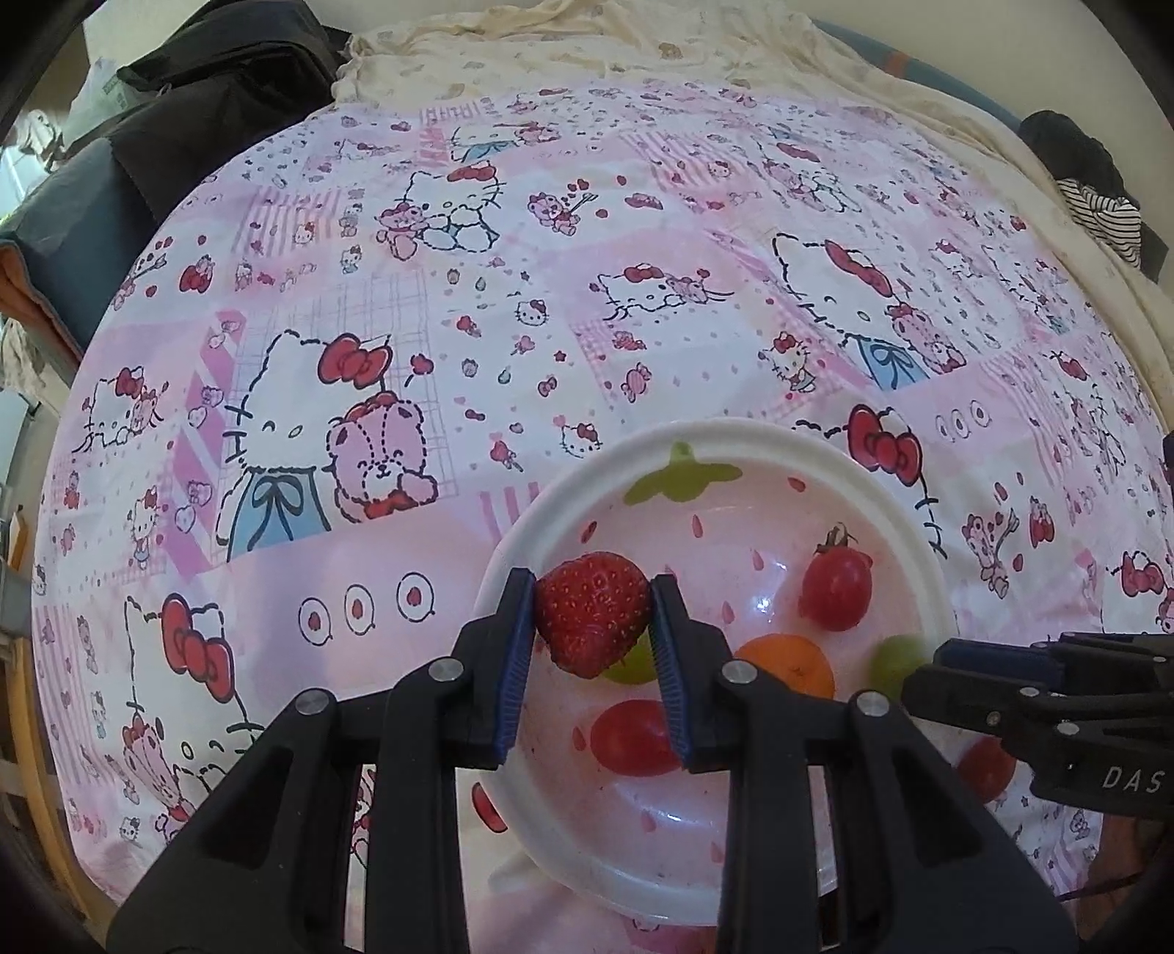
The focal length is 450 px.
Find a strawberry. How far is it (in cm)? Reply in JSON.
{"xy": [593, 604], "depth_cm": 10.2}
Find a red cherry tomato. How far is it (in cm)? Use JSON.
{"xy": [629, 737], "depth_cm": 12.7}
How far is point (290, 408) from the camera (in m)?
0.183
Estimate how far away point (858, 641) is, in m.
0.159
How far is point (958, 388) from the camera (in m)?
0.206
